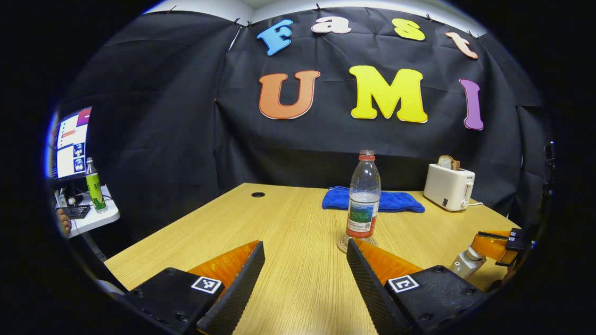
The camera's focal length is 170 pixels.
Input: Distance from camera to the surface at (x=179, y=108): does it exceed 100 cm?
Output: No.
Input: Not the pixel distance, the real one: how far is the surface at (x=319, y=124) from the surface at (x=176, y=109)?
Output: ~67.0 cm.
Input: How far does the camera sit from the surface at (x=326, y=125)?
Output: ~68.0 cm.
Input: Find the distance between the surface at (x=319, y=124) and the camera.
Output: ~69.0 cm.
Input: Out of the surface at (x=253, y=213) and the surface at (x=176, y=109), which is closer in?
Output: The surface at (x=253, y=213).
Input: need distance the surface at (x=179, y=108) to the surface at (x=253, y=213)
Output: ~65.4 cm.
